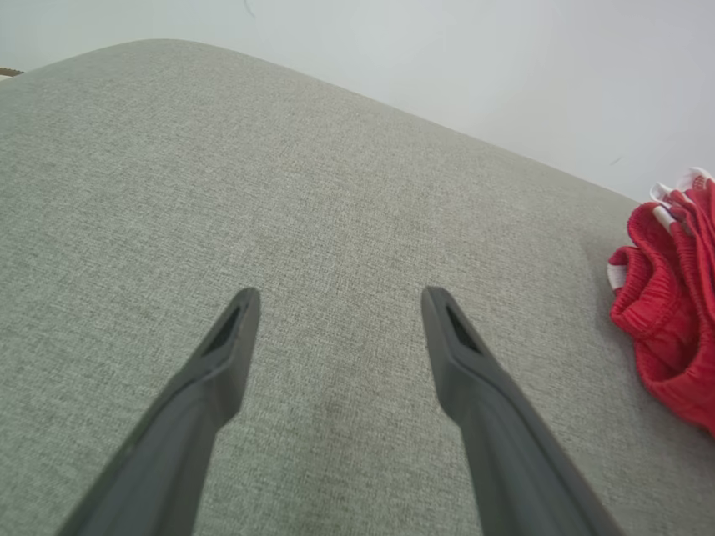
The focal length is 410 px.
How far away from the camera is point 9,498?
0.100 meters

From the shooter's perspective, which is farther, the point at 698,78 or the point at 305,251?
the point at 698,78

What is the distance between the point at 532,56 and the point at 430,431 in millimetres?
541

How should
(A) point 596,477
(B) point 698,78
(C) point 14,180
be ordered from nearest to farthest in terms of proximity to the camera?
1. (A) point 596,477
2. (C) point 14,180
3. (B) point 698,78

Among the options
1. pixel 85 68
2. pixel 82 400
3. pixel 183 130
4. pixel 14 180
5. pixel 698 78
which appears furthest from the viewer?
pixel 698 78

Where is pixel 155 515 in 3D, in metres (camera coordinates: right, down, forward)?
(-0.029, 0.036, 0.054)

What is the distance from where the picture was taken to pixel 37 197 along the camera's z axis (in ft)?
0.567

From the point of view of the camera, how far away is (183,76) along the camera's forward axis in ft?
1.007

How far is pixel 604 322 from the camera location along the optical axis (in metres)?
0.223

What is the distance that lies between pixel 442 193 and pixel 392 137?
0.239 ft

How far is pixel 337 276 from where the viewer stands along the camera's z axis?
0.189 meters

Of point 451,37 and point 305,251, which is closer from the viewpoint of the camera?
point 305,251

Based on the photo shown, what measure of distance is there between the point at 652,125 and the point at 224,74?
1.797 feet

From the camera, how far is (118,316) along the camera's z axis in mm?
145

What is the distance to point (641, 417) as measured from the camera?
18.4 centimetres

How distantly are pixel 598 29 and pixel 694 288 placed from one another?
45.5 centimetres

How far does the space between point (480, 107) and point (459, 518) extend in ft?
1.806

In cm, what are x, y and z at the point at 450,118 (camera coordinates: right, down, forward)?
(12.9, -20.8, 58.3)

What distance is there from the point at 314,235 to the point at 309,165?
0.214 ft

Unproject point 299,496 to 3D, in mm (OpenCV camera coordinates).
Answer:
(-18, 73, 123)

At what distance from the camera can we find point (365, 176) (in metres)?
0.259

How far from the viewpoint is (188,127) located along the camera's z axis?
24.6cm

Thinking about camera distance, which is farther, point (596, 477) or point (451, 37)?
point (451, 37)
